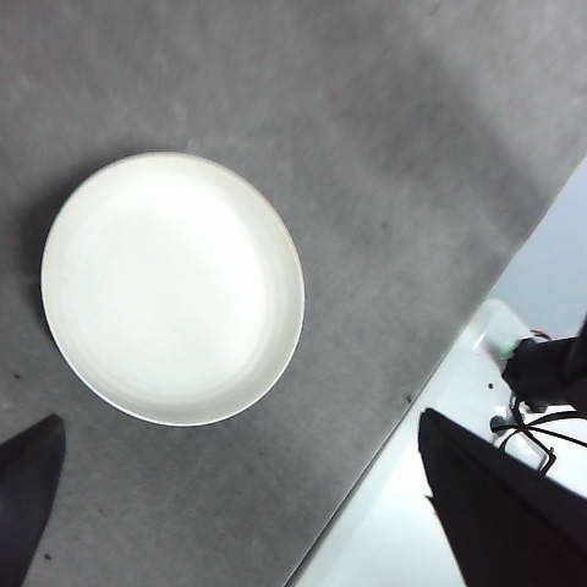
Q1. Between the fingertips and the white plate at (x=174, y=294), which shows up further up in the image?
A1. In the image, the white plate at (x=174, y=294) appears further up.

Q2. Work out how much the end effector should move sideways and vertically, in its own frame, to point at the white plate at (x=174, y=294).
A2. Move 2.2 inches to the left and 3.1 inches down.

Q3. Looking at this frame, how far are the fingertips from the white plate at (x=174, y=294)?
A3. 12.3 inches from the fingertips.

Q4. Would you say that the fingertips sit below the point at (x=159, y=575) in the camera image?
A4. No.

